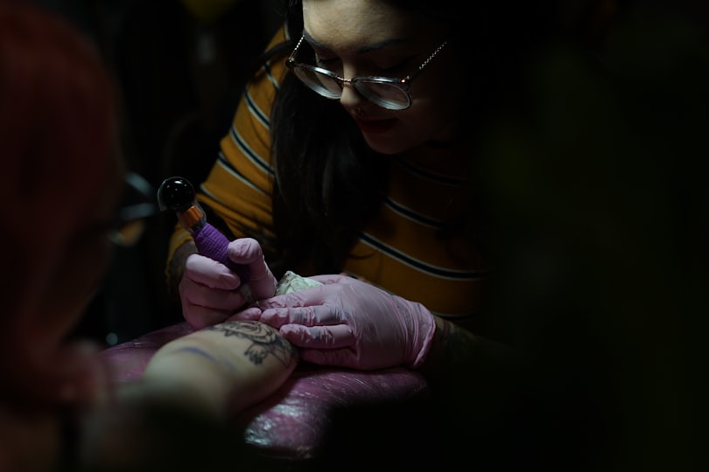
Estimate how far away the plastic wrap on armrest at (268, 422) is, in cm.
110.1
